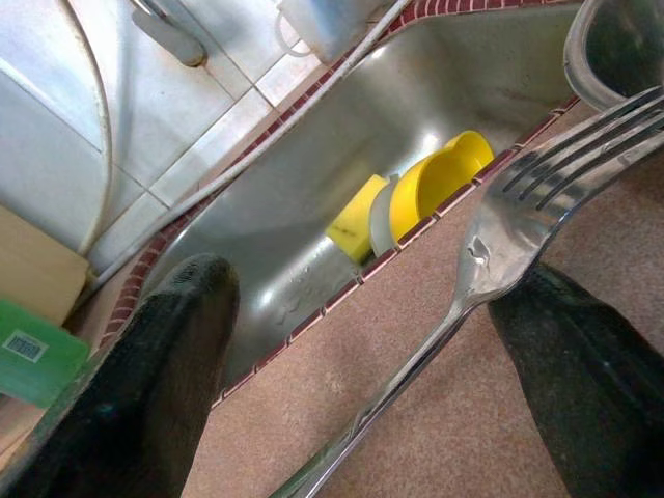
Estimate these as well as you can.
- viewer distance to the fork at pixel 489,274: 3 in
- the surface at 462,248 observed depth: 4 in
- the surface at 427,470 depth (from camera): 4 in
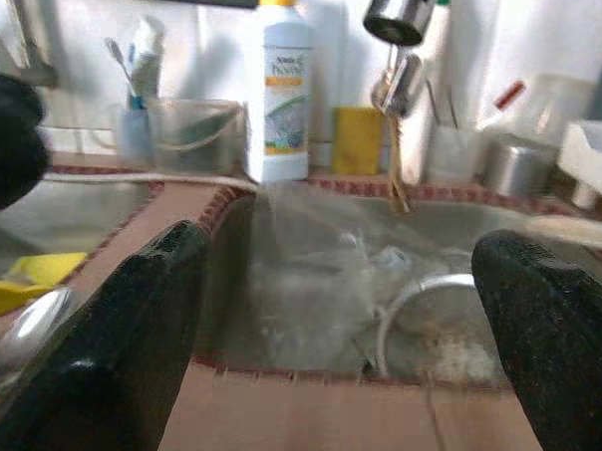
- viewer distance to the surface at 206,429: 8 in
- the surface at 399,224 observed depth: 21 in
- the yellow sponge at pixel 358,138 depth (from camera): 21 in
